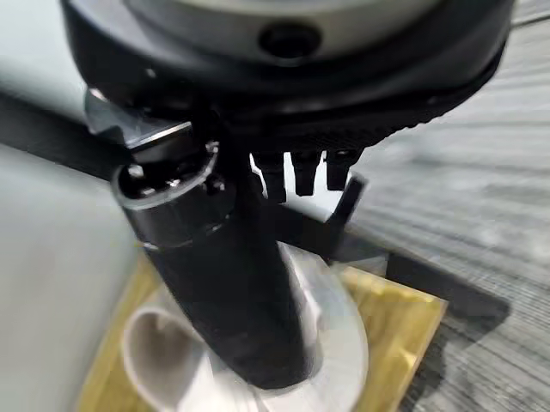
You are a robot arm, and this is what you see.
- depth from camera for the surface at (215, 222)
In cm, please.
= 6.2
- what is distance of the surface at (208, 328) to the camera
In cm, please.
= 8.0
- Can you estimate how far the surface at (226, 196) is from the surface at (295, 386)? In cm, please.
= 9.4
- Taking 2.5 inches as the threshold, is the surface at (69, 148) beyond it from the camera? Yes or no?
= yes
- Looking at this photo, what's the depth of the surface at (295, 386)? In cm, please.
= 11.1
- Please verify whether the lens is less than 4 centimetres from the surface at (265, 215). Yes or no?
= no
